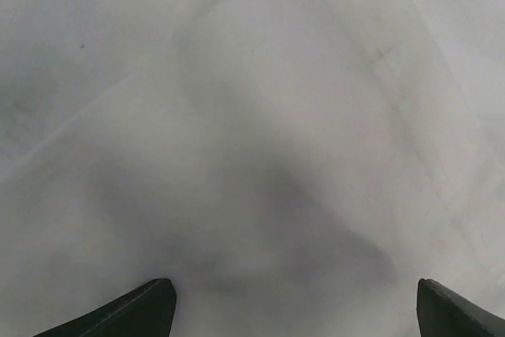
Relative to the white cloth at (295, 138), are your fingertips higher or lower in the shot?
lower
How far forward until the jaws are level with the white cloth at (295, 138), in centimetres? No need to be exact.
4
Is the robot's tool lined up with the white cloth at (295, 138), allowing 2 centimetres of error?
nope
